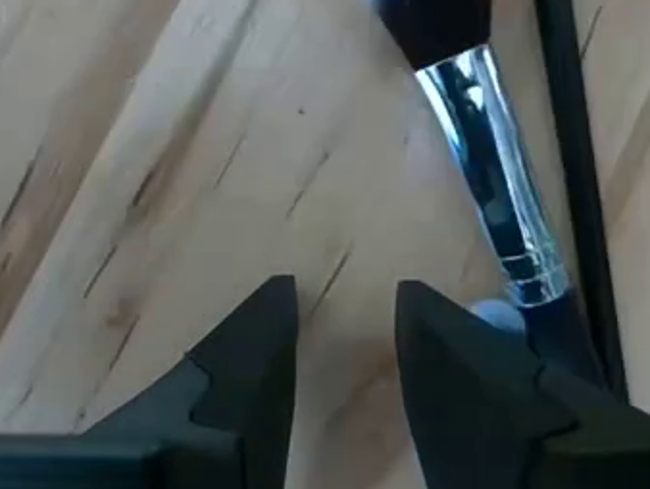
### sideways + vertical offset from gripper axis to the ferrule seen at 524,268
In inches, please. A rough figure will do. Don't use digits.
Right by one inch; up by zero inches.

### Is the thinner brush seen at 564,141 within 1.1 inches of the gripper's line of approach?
No.

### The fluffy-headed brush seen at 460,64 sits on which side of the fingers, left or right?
Right.

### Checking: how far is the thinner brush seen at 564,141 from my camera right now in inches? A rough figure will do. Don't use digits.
Four inches.

